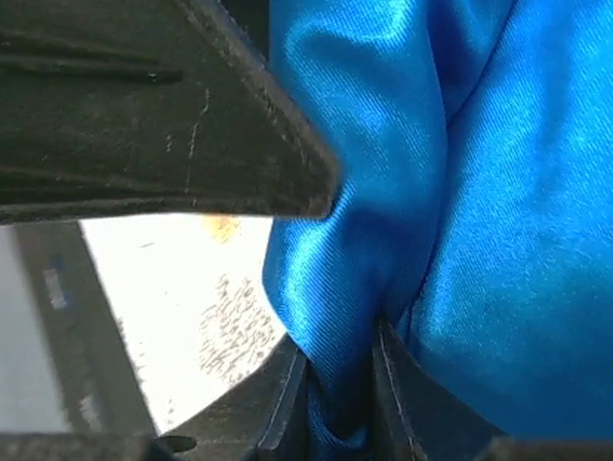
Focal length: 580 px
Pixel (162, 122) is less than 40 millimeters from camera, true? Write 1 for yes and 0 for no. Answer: 0
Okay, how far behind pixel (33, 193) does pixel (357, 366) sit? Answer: 26 millimeters.
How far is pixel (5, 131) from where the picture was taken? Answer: Approximately 89 millimeters.
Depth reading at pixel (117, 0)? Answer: Somewhere near 80 millimeters.
